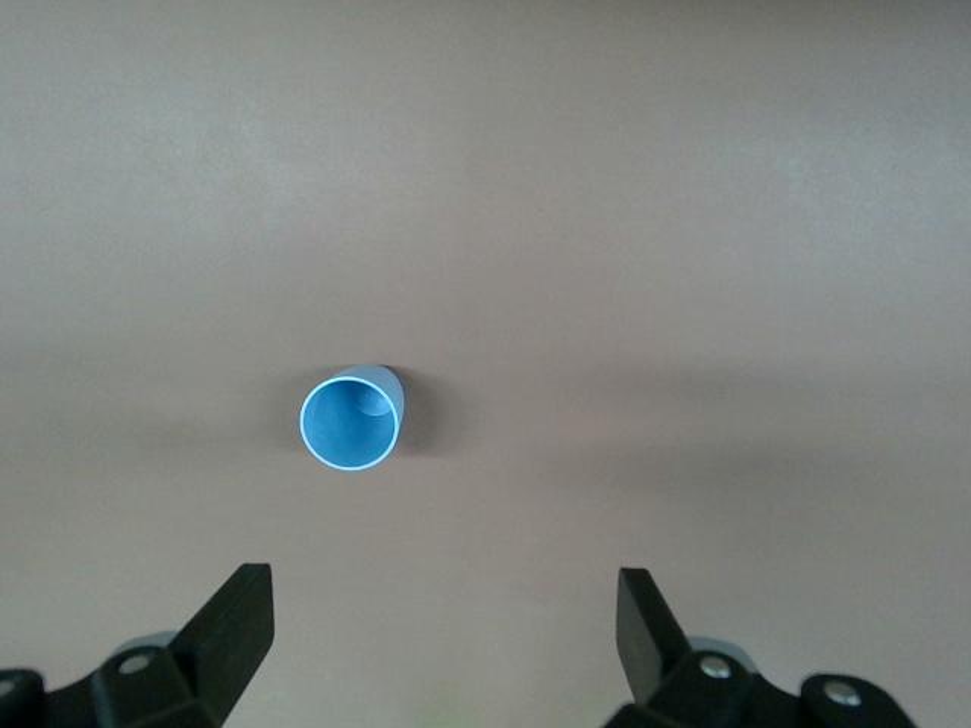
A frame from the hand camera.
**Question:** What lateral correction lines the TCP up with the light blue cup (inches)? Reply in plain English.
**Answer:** Just about 4.5 inches to the left.

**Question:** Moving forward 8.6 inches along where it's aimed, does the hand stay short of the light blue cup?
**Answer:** Yes

